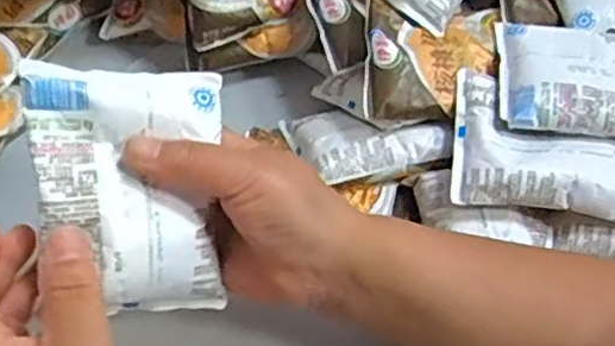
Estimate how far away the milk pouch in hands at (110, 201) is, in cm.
35.9
